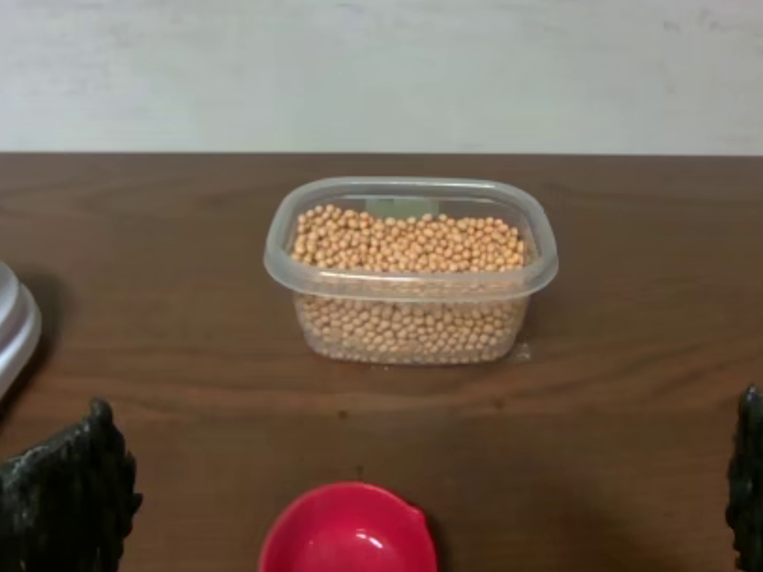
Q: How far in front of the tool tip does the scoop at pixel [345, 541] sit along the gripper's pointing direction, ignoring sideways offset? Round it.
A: 10 centimetres.
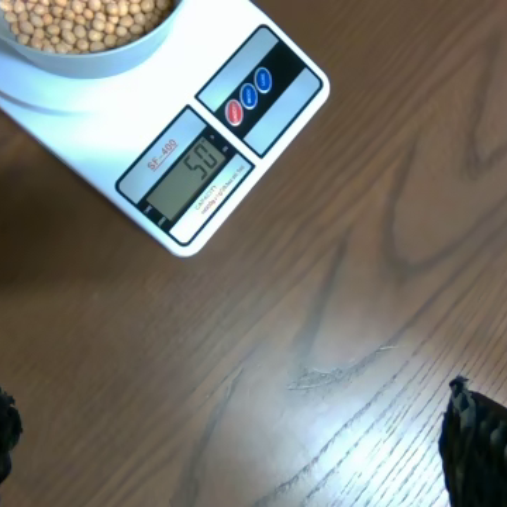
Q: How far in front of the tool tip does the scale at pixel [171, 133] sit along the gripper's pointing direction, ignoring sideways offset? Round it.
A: 20 centimetres.
